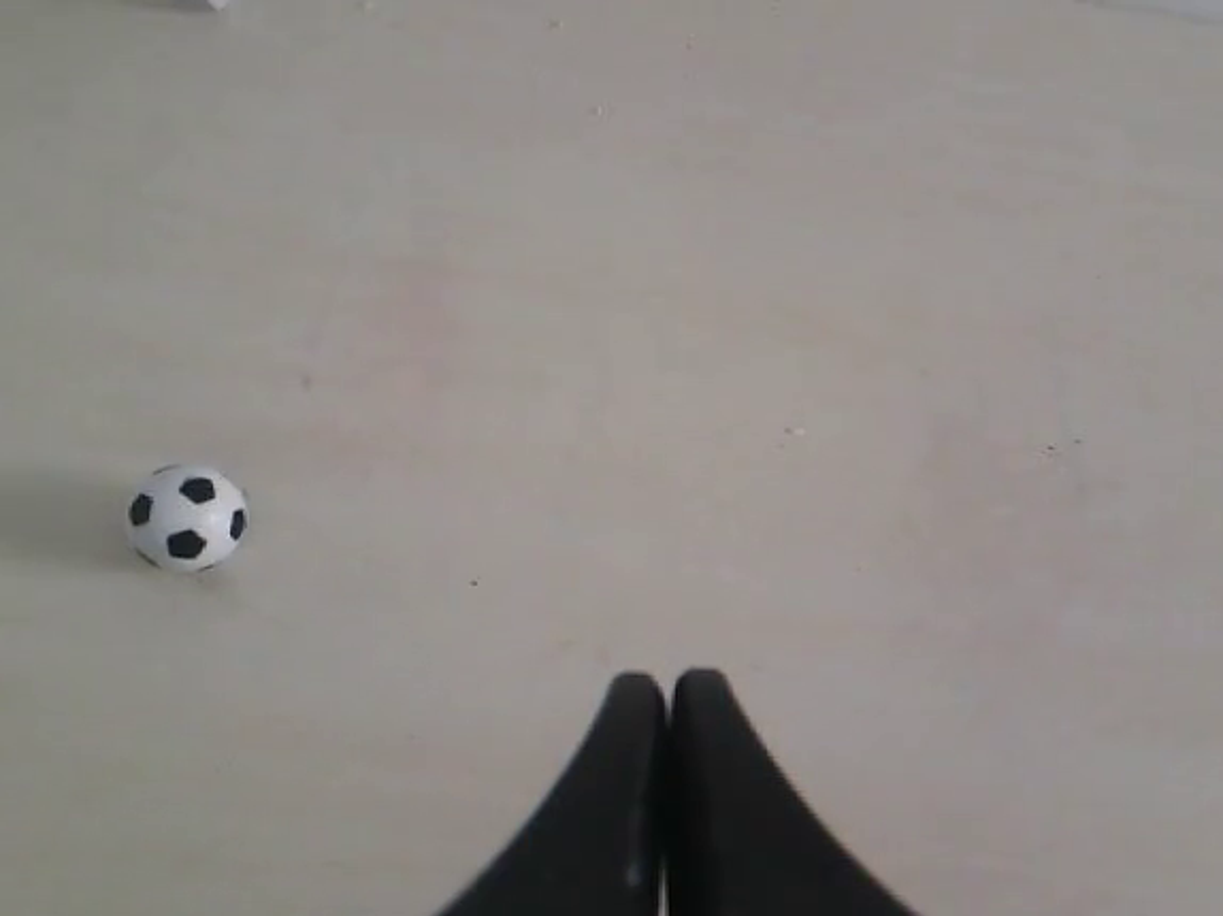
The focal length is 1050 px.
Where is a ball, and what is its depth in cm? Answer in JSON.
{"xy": [188, 520], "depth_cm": 33.0}
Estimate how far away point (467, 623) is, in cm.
35.5
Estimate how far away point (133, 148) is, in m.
0.440
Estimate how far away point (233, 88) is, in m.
0.462
